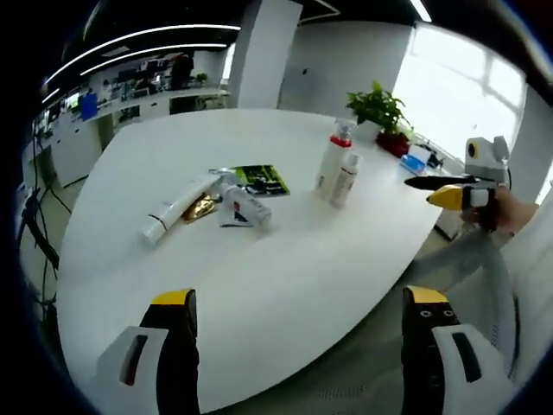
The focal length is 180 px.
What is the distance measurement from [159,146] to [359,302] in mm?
653

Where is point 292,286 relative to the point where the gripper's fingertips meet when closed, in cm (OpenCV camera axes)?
(0.0, 4.3, 9.7)

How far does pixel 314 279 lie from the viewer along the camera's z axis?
0.774ft

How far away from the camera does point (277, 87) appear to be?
97.08 inches

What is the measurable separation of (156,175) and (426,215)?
2.408 ft

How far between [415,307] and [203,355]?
19.4 centimetres

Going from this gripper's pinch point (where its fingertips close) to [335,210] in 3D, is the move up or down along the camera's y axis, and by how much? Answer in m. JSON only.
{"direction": "up", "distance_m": 0.056}

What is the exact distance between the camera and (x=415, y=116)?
1.661 metres

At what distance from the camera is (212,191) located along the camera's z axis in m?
0.317

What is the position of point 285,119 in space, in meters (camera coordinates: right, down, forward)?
(-0.049, -0.512, 0.914)

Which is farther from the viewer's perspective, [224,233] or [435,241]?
[435,241]

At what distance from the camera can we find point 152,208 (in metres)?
0.258

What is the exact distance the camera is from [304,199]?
0.371 metres

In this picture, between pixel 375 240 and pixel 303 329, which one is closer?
pixel 303 329

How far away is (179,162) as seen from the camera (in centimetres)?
38.4

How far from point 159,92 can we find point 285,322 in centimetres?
335.7

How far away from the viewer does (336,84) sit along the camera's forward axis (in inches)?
88.47

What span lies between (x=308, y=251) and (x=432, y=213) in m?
0.476

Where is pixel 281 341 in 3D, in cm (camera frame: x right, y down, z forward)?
(-1.4, 14.0, 16.4)

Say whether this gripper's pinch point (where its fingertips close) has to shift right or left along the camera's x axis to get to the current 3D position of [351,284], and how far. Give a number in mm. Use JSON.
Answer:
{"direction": "right", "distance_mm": 84}

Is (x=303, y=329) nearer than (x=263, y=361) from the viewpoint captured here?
No

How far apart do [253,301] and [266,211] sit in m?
0.131

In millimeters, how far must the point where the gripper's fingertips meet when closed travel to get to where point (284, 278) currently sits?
110

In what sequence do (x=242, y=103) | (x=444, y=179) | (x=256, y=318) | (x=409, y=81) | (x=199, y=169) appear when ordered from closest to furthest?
1. (x=256, y=318)
2. (x=444, y=179)
3. (x=199, y=169)
4. (x=409, y=81)
5. (x=242, y=103)

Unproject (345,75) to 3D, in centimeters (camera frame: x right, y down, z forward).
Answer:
(75.4, -204.7, 208.7)

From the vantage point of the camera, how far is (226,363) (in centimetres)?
13.0

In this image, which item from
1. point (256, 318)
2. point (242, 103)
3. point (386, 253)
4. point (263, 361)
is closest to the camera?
point (263, 361)
